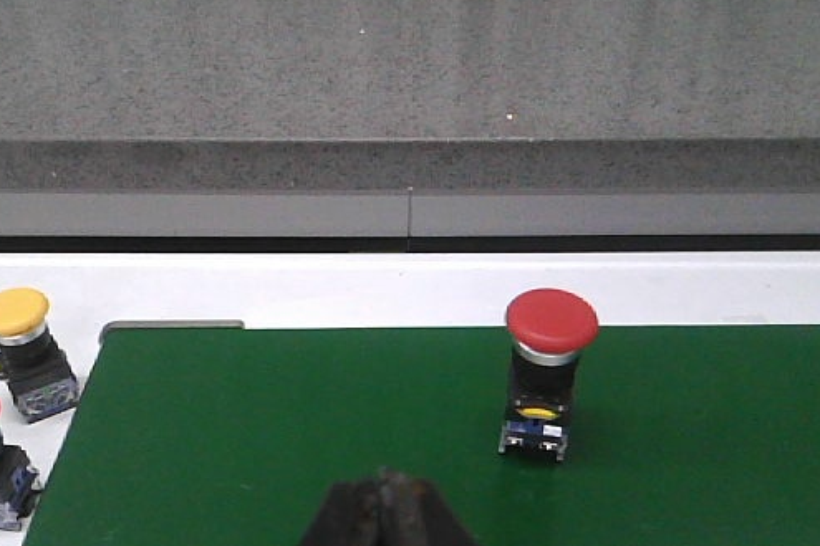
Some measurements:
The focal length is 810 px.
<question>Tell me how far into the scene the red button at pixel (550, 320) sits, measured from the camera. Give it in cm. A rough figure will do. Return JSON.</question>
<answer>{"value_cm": 34}</answer>
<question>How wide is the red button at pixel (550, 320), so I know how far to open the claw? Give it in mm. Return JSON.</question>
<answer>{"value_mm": 37}</answer>
